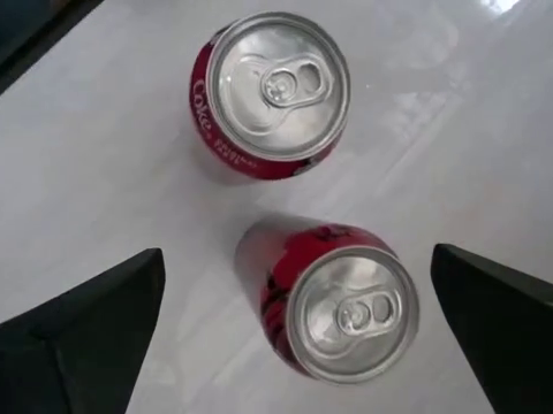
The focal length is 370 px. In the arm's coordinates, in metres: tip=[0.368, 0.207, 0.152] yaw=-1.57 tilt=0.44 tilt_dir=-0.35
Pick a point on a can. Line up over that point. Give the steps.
Can: at (269, 92)
Spot straight below the gripper: (263, 252)
Offset right in the picture ≈ -0.003 m
Offset up in the picture ≈ 0.063 m
Picture right, in the arm's axes = (cos(yaw), sin(yaw)) = (cos(-1.57), sin(-1.57)) = (0.001, -1.000)
Picture up, in the arm's axes = (-sin(yaw), cos(yaw)) = (1.000, 0.001)
Move = offset right × picture right + offset up × picture up = -0.003 × (0.001, -1.000) + 0.063 × (1.000, 0.001) = (0.063, 0.003) m
New position = tip + move = (0.368, 0.207) + (0.063, 0.003) = (0.431, 0.210) m
Distance to move = √(0.063² + 0.003²) = 0.063 m
Lined up already (within 0.02 m)? 0.063 ≥ 0.02, so no
